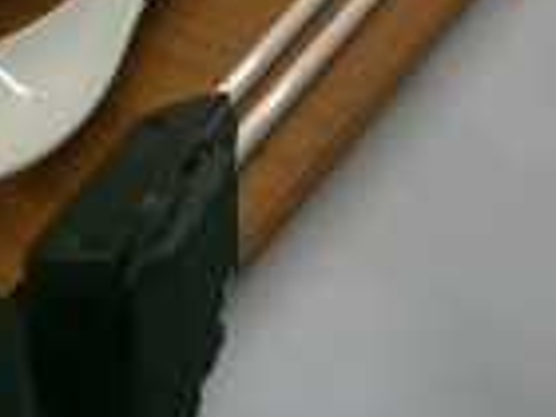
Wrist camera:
does the spot at [224, 371] sit closer to the lens than the spot at [152, 5] does
Return a boolean.
=> True
Tell me how far into the scene the spot at [256, 315] sits, measured from the camera. Measure in cm. Answer in a sentence.
=> Seen from the camera, the spot at [256, 315] lies at a depth of 19.0 centimeters.
Camera-to-spot at [514, 33] range? Measure in cm. Answer in a sentence.
=> The spot at [514, 33] lies at roughly 19.7 centimeters from the camera.
what depth is the spot at [276, 224] at
Measure in cm. Answer in a sentence.
=> The range from the camera to the spot at [276, 224] is 19.2 centimeters.
Depth reading at the spot at [73, 236]? Measure in cm. Answer in a sentence.
=> The range from the camera to the spot at [73, 236] is 7.5 centimeters.
If I'm looking through this camera, how far away is the spot at [180, 196]? Measure in cm. Answer in a sentence.
=> The camera is separated from the spot at [180, 196] by 8.3 centimeters.
